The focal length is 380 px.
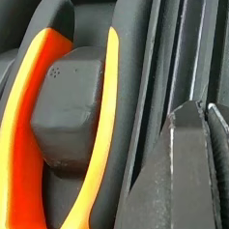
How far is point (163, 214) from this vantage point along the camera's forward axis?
61 mm

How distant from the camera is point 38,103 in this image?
0.421ft

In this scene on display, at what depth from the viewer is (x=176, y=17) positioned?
4.14 inches

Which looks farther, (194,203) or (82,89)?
(82,89)

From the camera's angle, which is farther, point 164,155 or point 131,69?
point 131,69

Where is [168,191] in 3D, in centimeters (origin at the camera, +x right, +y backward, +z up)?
(0.9, -6.4, -1.3)

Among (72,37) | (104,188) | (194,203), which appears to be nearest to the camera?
(194,203)

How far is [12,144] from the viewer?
0.409 feet

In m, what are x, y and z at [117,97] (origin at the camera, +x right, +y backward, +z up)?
(0.001, -0.110, 0.005)

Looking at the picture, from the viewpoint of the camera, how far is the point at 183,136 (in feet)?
0.247

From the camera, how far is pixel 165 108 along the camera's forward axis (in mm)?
102

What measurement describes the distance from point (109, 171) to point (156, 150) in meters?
0.034

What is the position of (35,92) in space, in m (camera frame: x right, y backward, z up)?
(-0.025, -0.130, 0.007)

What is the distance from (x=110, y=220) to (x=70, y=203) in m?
0.026

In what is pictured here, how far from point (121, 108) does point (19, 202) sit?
0.044 metres

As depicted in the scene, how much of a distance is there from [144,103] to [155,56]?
0.046 ft

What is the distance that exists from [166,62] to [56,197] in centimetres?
6.0

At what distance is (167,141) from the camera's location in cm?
7.5

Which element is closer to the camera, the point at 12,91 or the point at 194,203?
the point at 194,203

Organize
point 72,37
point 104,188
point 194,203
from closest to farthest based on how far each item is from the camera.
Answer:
point 194,203 < point 104,188 < point 72,37

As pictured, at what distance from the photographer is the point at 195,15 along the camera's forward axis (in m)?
0.106

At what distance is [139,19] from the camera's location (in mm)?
115

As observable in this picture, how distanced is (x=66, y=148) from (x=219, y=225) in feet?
0.238
